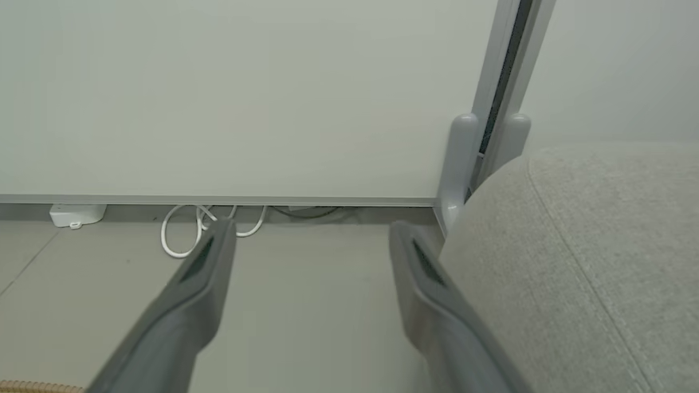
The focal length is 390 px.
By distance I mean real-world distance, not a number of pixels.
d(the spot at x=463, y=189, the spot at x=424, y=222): 120 millimetres
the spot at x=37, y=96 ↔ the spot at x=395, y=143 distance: 568 millimetres
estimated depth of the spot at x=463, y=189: 695 millimetres
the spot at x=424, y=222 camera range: 785 millimetres
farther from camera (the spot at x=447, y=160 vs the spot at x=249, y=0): the spot at x=447, y=160
